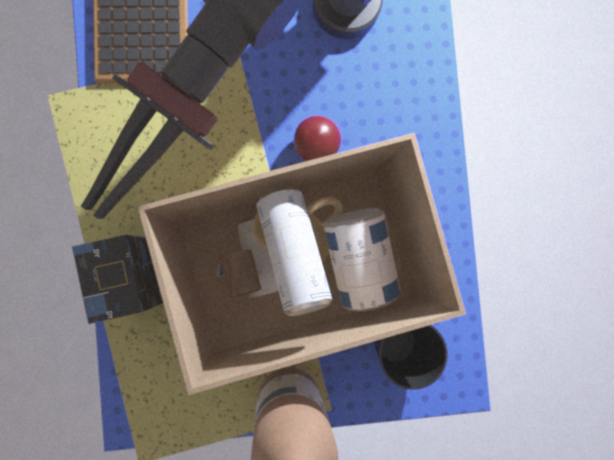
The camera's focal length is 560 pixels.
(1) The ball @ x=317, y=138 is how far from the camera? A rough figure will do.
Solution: I'd estimate 75 cm.
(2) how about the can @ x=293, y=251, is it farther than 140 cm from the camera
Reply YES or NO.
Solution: NO
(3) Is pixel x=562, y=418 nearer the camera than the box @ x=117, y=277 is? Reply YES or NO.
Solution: NO
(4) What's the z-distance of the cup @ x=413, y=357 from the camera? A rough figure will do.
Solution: The depth is 79 cm.
